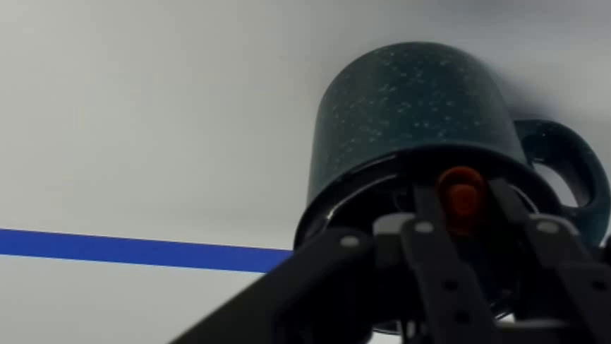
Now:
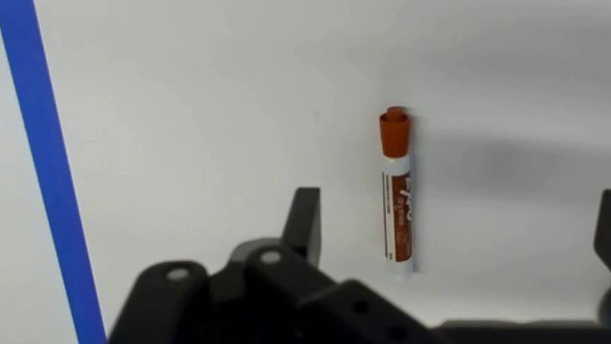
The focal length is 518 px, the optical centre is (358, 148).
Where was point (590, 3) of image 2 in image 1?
out of view
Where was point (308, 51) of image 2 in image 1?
out of view
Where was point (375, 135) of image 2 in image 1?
out of view
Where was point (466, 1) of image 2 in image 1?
out of view
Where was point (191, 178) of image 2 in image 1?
out of view
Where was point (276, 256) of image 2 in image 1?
on the gripper
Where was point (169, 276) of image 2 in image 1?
on the gripper
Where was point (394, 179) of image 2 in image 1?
out of view
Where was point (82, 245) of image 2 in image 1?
out of view
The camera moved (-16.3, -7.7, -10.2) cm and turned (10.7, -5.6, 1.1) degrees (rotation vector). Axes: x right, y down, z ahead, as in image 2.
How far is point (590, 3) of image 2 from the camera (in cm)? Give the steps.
Match in image 1: out of view, so can't triangulate
Estimated depth ≈ 27.5 cm
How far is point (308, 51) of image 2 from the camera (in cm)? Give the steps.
Match in image 1: out of view, so can't triangulate
Estimated depth ≈ 29.6 cm
